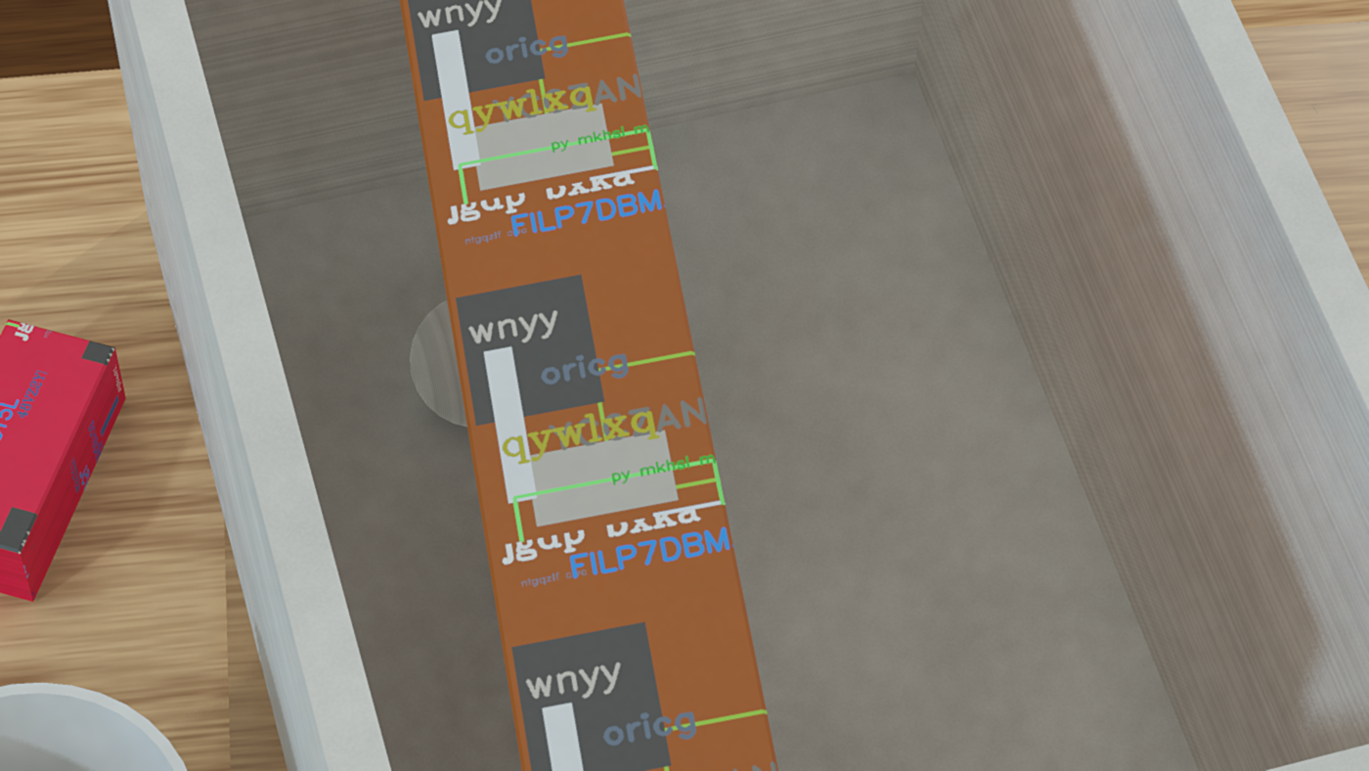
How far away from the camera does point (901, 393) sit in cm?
104.2

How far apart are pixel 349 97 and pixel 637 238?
0.266m

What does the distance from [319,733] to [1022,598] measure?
12.73 inches

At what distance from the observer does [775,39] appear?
3.521 ft

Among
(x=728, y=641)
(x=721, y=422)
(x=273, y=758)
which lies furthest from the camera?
(x=721, y=422)

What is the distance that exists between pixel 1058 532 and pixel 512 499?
297 millimetres

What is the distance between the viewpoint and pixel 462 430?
1031 mm

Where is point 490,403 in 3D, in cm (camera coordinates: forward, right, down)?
(77.3, -4.3, 0.4)

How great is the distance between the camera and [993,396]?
3.419 feet

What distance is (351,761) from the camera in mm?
730

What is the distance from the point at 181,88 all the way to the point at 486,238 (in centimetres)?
8.9

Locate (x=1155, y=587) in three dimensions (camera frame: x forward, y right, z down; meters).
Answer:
(0.977, 0.133, 0.057)

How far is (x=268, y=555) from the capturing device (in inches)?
30.71

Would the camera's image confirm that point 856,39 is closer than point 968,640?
No

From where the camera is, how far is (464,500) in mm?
1018

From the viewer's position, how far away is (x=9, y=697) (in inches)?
34.90

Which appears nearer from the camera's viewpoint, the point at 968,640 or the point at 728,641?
the point at 728,641

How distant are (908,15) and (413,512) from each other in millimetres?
225

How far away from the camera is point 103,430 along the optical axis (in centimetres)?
102.3

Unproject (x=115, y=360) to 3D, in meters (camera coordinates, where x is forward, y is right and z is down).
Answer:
(1.017, -0.168, -0.007)

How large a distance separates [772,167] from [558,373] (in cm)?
32.3

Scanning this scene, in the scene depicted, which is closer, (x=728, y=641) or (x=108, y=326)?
(x=728, y=641)

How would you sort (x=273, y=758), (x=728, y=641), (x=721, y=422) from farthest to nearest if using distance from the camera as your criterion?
(x=721, y=422) > (x=273, y=758) > (x=728, y=641)
